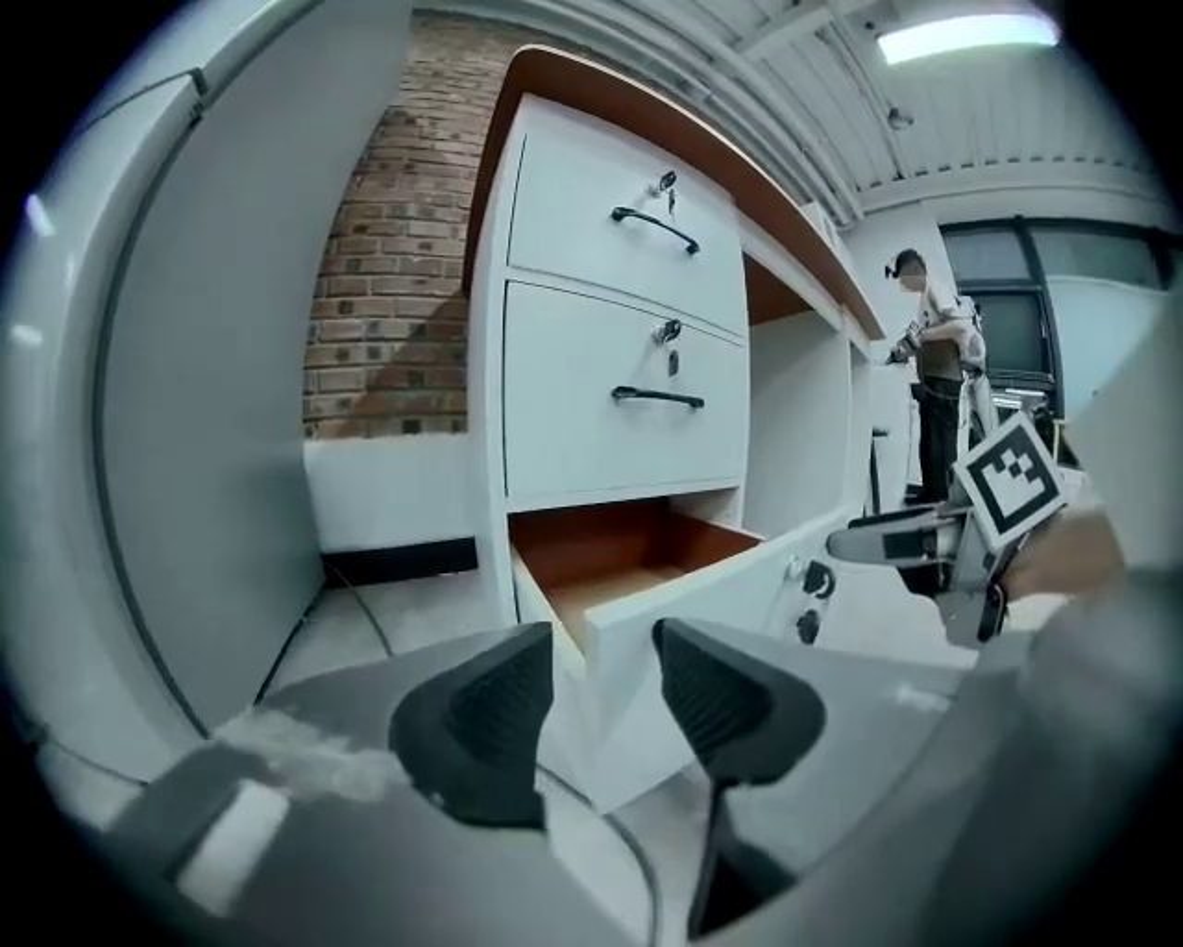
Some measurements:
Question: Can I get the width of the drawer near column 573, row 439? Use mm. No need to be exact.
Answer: 170 mm.

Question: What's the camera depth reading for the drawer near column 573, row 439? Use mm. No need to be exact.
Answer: 231 mm.

